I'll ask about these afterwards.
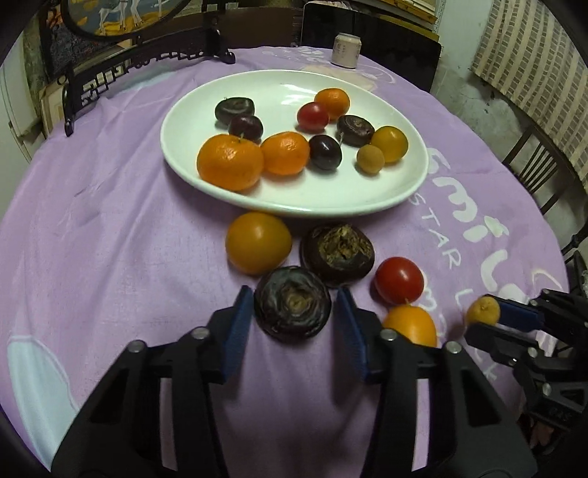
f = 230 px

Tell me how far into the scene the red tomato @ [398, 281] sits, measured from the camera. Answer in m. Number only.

0.116

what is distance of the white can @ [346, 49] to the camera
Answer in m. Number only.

0.384

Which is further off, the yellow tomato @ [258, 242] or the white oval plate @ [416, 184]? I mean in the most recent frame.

white oval plate

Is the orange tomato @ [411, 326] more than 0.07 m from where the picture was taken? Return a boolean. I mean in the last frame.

true

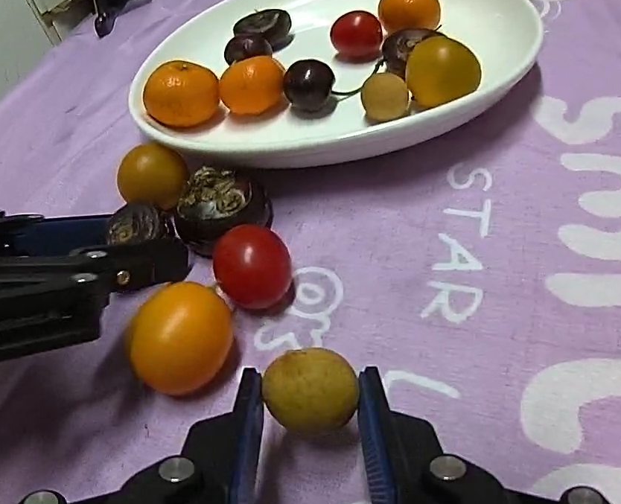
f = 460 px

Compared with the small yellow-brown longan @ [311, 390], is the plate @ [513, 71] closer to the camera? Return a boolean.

false

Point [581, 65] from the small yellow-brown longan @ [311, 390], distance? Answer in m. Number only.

0.253

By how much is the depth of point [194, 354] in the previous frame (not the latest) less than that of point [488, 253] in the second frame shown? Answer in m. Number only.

0.101

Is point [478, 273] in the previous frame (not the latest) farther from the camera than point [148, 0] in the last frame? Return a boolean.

false

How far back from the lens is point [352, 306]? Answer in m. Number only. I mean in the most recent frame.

0.165

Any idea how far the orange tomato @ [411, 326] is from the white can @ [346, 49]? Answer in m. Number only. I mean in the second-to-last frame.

0.558

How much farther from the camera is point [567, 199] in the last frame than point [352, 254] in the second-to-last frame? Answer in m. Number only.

0.048

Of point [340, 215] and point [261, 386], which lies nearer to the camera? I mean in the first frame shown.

point [261, 386]

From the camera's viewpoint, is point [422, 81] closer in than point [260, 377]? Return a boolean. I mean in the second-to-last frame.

false

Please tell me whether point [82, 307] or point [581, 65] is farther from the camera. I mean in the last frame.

point [581, 65]

